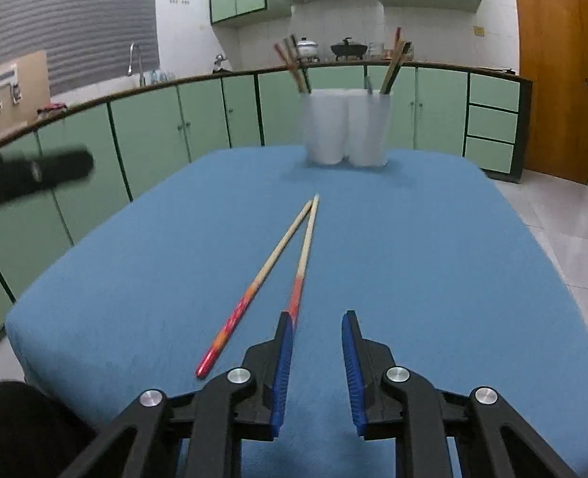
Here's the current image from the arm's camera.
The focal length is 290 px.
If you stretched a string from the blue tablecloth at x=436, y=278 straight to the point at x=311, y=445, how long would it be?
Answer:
16.1 centimeters
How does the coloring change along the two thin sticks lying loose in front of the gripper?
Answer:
Each stick is pale tan along most of its length and turns red toward the end nearer the gripper.
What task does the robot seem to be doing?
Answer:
Probably picking up sticks
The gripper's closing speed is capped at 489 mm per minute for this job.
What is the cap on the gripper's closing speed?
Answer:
The gripper's closing speed is capped at 489 mm per minute.
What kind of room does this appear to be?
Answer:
It appears to be a kitchen, with green cabinets and a counter along the walls.
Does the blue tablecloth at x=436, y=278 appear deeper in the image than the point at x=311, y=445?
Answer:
yep
